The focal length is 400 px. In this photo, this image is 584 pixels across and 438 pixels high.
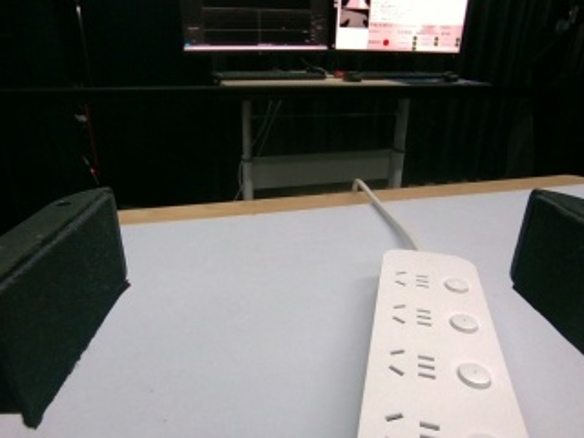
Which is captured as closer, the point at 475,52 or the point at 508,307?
the point at 508,307

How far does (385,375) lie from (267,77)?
151.8 centimetres

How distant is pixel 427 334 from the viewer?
0.224 m

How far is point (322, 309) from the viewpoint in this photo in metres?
0.295

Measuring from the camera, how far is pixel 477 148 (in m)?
2.545

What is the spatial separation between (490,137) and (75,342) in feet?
9.288

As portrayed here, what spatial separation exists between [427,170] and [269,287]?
246.0cm

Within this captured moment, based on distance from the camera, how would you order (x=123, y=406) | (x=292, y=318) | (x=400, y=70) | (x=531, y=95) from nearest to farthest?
(x=123, y=406) → (x=292, y=318) → (x=531, y=95) → (x=400, y=70)

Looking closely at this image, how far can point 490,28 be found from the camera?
2107mm

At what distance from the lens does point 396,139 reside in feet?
6.631

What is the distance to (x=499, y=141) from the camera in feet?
8.354

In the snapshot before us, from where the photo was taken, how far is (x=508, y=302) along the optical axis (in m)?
0.306

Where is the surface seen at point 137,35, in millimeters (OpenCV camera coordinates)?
(-714, -849, 1817)

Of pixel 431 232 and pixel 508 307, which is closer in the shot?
pixel 508 307

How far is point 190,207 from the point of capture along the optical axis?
531mm

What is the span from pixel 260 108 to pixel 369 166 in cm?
66.1

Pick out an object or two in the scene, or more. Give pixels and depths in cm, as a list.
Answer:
- power strip (435, 360): 20.6 cm

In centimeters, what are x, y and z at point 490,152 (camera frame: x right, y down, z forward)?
(128.1, -43.1, 256.5)
